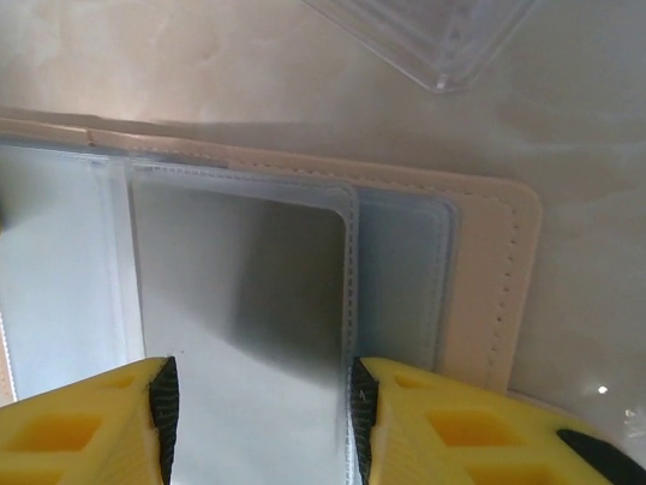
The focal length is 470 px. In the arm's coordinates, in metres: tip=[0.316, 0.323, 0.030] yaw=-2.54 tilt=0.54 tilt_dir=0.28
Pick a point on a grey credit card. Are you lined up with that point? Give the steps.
Grey credit card: pixel (244, 293)
Spot straight below the gripper: (303, 336)
Offset right in the picture ≈ -0.016 m
Offset up in the picture ≈ 0.007 m
Picture right, in the arm's axes = (cos(yaw), sin(yaw)) = (cos(-2.54), sin(-2.54)) = (-0.824, -0.566)
Picture up, in the arm's axes = (-sin(yaw), cos(yaw)) = (0.566, -0.824)
Move = offset right × picture right + offset up × picture up = -0.016 × (-0.824, -0.566) + 0.007 × (0.566, -0.824) = (0.017, 0.003) m
Target = tip + move = (0.316, 0.323) + (0.017, 0.003) = (0.333, 0.326) m
Length of the move = √(0.017² + 0.003²) = 0.017 m
Lined up (within 0.02 m)? 0.017 < 0.02, so yes
